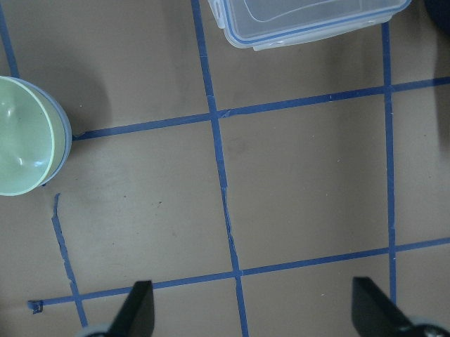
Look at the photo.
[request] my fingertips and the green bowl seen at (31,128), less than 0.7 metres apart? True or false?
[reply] True
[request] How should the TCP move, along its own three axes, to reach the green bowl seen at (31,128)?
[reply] 0.270 metres to the left; 0.081 metres up; 0.280 metres forward
